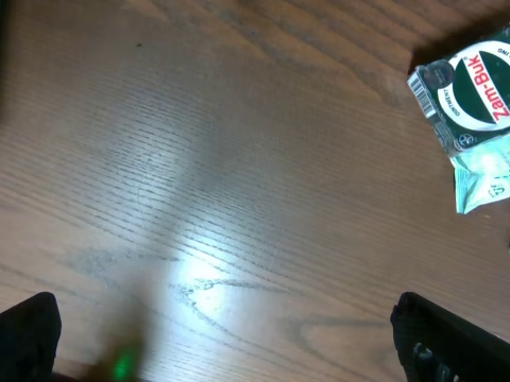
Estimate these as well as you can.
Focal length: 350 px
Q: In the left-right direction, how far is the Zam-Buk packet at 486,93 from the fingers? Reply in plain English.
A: 16.8 cm right or so.
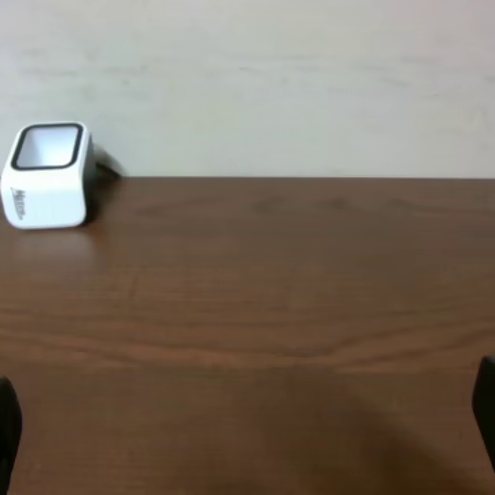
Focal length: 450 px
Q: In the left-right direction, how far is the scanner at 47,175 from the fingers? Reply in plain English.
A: 19.9 cm left or so.
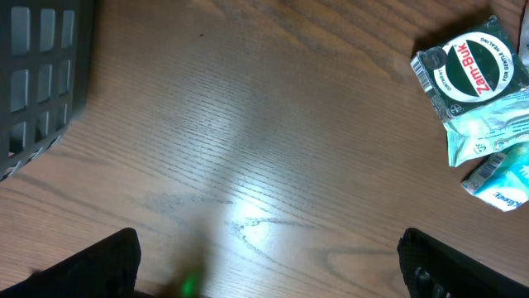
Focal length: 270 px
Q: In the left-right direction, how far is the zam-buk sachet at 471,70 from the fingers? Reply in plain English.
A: 16.5 cm right or so.
